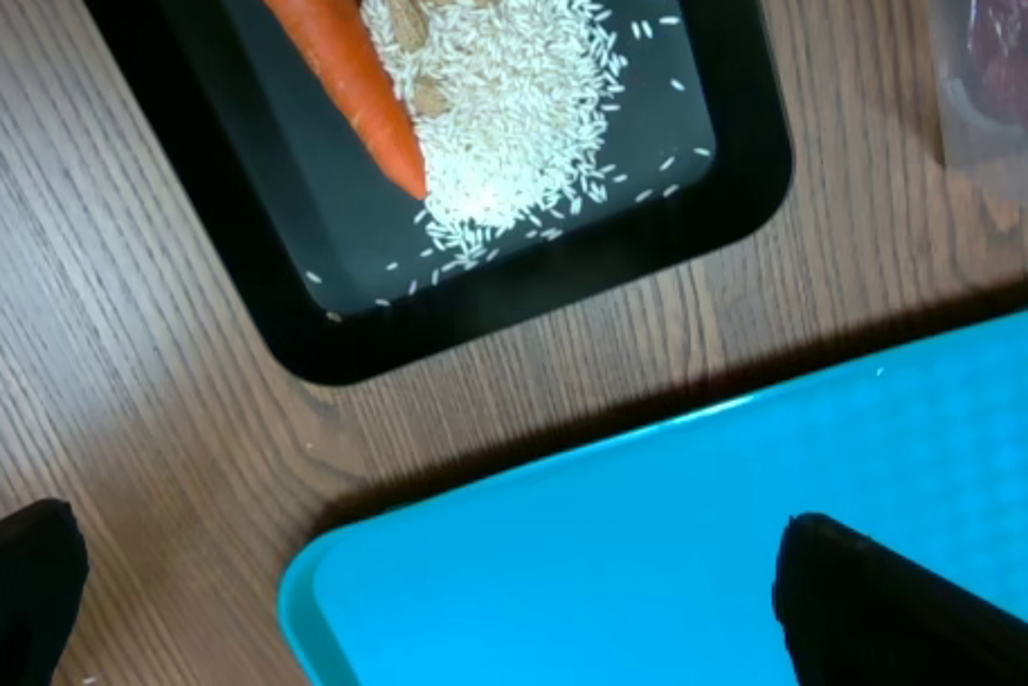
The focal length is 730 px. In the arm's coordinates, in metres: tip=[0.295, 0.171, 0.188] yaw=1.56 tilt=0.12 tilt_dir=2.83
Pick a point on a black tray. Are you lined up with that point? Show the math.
Black tray: pixel (302, 210)
Where the gripper would land: (414, 200)
Error right in the picture ≈ -0.042 m
Error up in the picture ≈ -0.004 m
Picture right, in the arm's axes = (cos(yaw), sin(yaw)) = (cos(1.56), sin(1.56)) = (0.011, 1.000)
Picture up, in the arm's axes = (-sin(yaw), cos(yaw)) = (-1.000, 0.011)
Move = error right × picture right + error up × picture up = -0.042 × (0.011, 1.000) + (-0.004) × (-1.000, 0.011) = (0.004, -0.042) m
Target = tip + move = (0.295, 0.171) + (0.004, -0.042) = (0.299, 0.129) m
Distance to move = √(0.004² + (-0.042)²) = 0.042 m
Lined up (within 0.02 m)? 0.042 ≥ 0.02, so no
